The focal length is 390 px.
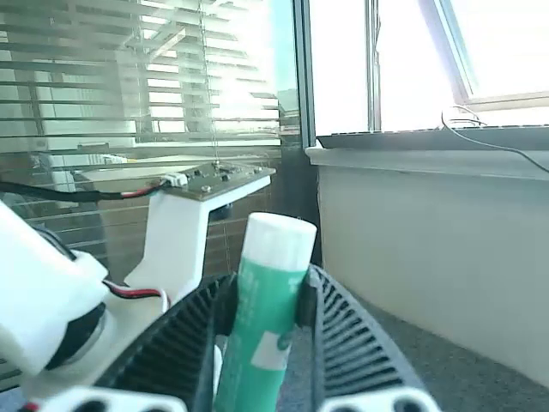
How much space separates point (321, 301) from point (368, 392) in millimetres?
32

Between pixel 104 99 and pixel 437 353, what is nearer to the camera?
pixel 437 353

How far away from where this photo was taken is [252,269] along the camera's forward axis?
4.56 inches

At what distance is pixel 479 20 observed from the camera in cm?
76.0

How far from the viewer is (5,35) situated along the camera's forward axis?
499 mm

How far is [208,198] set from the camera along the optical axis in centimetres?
14.2

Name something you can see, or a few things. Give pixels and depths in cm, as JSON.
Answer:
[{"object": "glue stick", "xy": [262, 318], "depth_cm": 11.6}]

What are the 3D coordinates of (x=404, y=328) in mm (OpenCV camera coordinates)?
(172, 176, 560)

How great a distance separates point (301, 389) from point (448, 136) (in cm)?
33.5

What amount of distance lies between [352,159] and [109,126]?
1.204ft

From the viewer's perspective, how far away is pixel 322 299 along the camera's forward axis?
10.9cm

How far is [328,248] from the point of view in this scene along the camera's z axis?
2.345 ft

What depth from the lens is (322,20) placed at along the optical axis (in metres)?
0.702

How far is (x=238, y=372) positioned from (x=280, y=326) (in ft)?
0.064

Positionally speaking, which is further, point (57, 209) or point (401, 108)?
point (401, 108)

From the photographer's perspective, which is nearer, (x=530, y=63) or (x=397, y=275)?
(x=397, y=275)

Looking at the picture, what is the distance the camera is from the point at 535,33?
2.273 ft

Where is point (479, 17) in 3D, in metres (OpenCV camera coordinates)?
(0.380, -0.370, 0.759)
